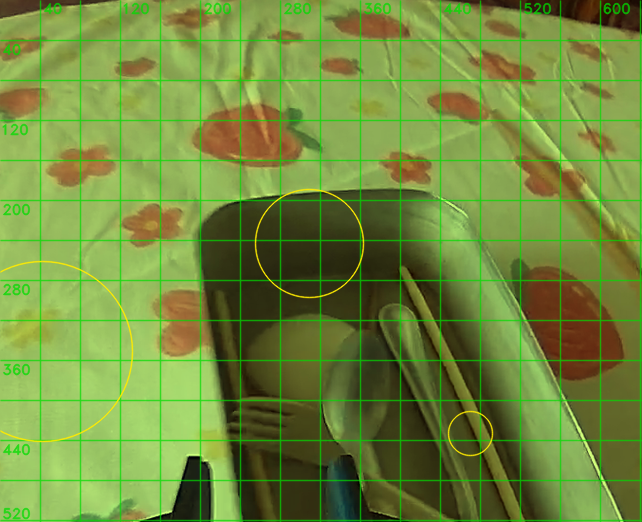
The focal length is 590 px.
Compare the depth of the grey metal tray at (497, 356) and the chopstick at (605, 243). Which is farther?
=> the chopstick
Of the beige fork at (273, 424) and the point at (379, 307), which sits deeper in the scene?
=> the point at (379, 307)
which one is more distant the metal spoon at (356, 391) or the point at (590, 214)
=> the point at (590, 214)
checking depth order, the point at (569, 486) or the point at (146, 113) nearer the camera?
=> the point at (569, 486)
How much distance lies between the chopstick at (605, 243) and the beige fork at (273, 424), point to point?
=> about 25.4 centimeters
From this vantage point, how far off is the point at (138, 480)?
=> about 20.9 centimeters
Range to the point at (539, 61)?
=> about 55.5 centimeters
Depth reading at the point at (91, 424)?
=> about 22.4 centimeters
